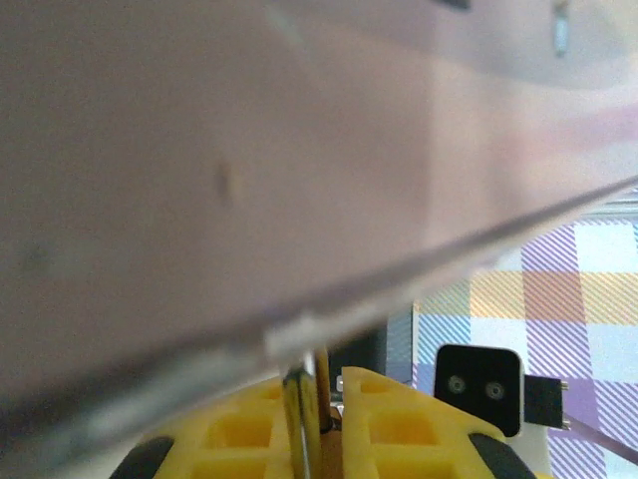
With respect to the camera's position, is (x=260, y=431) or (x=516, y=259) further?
(x=516, y=259)

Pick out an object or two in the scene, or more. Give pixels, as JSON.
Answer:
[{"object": "padlock", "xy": [301, 411]}]

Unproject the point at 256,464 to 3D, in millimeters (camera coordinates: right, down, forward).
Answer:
(-8, 32, 56)

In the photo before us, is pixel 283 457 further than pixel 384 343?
No

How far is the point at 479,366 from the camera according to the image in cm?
20.2

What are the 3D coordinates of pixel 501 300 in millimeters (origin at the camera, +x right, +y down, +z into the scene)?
(329, 105, 678)

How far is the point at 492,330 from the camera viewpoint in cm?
66.2

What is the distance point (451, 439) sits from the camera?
61 mm

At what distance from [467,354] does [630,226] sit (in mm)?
653

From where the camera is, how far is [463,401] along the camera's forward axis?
0.651 ft

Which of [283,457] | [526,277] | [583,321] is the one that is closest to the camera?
[283,457]

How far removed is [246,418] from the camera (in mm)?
70

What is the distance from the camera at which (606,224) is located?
2.213 feet

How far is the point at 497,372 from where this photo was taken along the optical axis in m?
0.198

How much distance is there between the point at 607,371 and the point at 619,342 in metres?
0.050

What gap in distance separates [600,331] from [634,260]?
13.6cm

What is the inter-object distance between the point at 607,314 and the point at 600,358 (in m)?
0.072

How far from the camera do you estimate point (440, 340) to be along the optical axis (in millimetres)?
681
